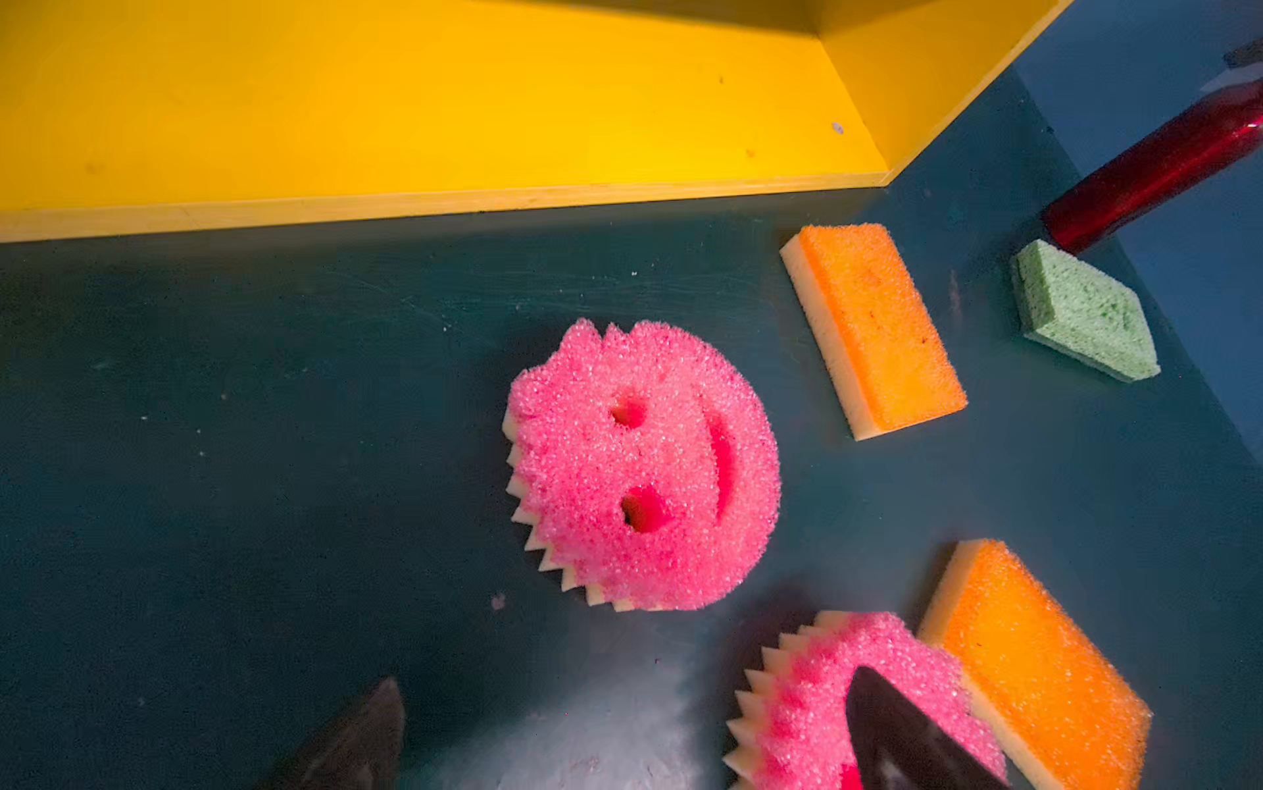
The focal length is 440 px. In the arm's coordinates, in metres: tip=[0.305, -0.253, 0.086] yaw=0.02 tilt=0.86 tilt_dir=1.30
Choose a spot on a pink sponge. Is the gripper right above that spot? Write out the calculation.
Pink sponge: pixel (646, 473)
Going straight down, the gripper lands at: (551, 660)
Error right in the image: about 0.023 m
Error up in the image: about 0.057 m
Image right, in the arm's axes = (cos(yaw), sin(yaw)) = (cos(0.02), sin(0.02)) = (1.000, 0.020)
Image up, in the arm's axes = (-sin(yaw), cos(yaw)) = (-0.020, 1.000)
Move = error right * image right + error up * image up = 0.023 * (1.000, 0.020) + 0.057 * (-0.020, 1.000) = (0.022, 0.057) m
New position = tip + move = (0.305, -0.253) + (0.022, 0.057) = (0.327, -0.196) m
Length of the move = sqrt(0.022^2 + 0.057^2) = 0.061 m
Lined up (within 0.02 m)? 0.061 >= 0.02, so no
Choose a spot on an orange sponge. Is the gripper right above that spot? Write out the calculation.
Orange sponge: pixel (896, 382)
Going straight down, the gripper lands at: (551, 660)
Error right in the image: about 0.173 m
Error up in the image: about 0.119 m
Image right, in the arm's axes = (cos(yaw), sin(yaw)) = (cos(0.02), sin(0.02)) = (1.000, 0.020)
Image up, in the arm's axes = (-sin(yaw), cos(yaw)) = (-0.020, 1.000)
Move = error right * image right + error up * image up = 0.173 * (1.000, 0.020) + 0.119 * (-0.020, 1.000) = (0.171, 0.122) m
New position = tip + move = (0.305, -0.253) + (0.171, 0.122) = (0.476, -0.131) m
Length of the move = sqrt(0.171^2 + 0.122^2) = 0.210 m
Lined up (within 0.02 m)? 0.210 >= 0.02, so no
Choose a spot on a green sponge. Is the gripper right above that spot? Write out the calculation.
Green sponge: pixel (1081, 311)
Going straight down, the gripper lands at: (551, 660)
Error right in the image: about 0.368 m
Error up in the image: about 0.201 m
Image right, in the arm's axes = (cos(yaw), sin(yaw)) = (cos(0.02), sin(0.02)) = (1.000, 0.020)
Image up, in the arm's axes = (-sin(yaw), cos(yaw)) = (-0.020, 1.000)
Move = error right * image right + error up * image up = 0.368 * (1.000, 0.020) + 0.201 * (-0.020, 1.000) = (0.364, 0.208) m
New position = tip + move = (0.305, -0.253) + (0.364, 0.208) = (0.669, -0.045) m
Length of the move = sqrt(0.364^2 + 0.208^2) = 0.419 m
Lined up (within 0.02 m)? 0.419 >= 0.02, so no
